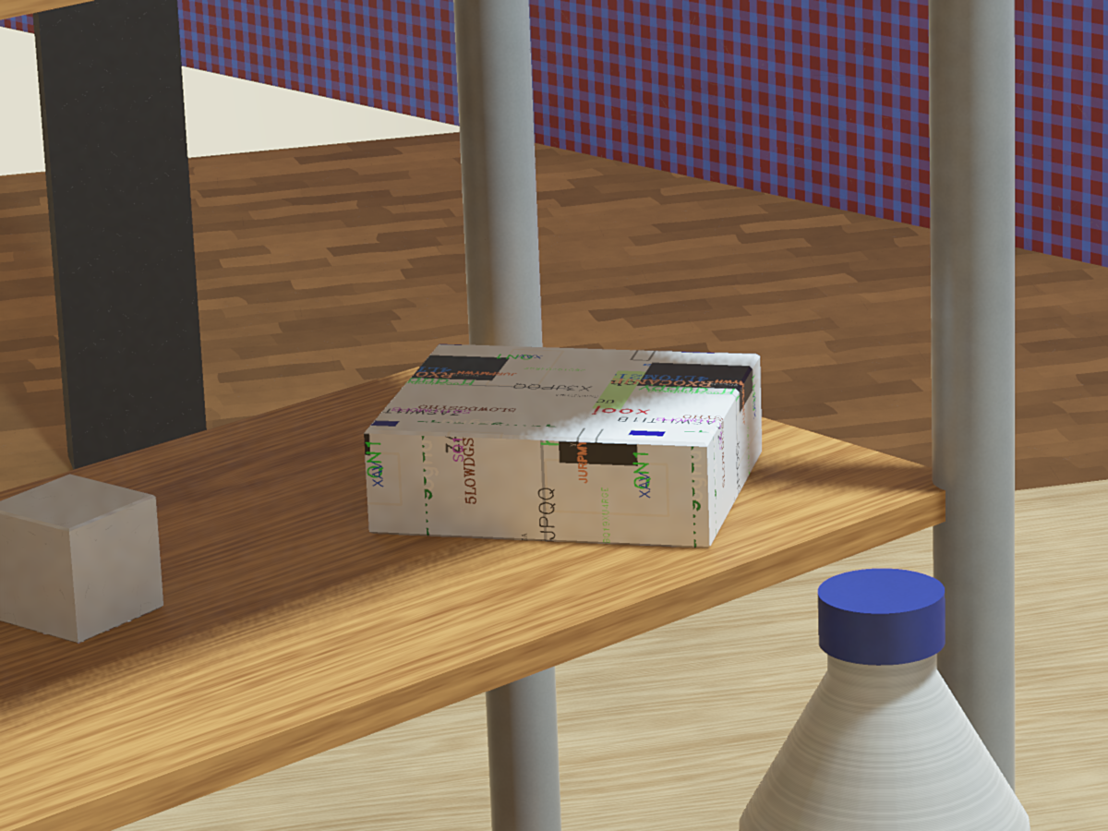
Between the box at (565, 445) and the cube at (78, 558), the distance is 0.129m.
Checking the spot at (922, 170) against the cube at (78, 558), the one with less depth is the cube at (78, 558).
Between the box at (565, 445) and the spot at (487, 214), the object deeper in the scene is the spot at (487, 214).
Looking at the spot at (521, 633) and the spot at (744, 767), the one further back is the spot at (744, 767).
The depth of the spot at (575, 156) minus the depth of the spot at (513, 371) comes out to 4.484m.
As far as I can tell, the spot at (551, 752) is 1.199m from the camera.
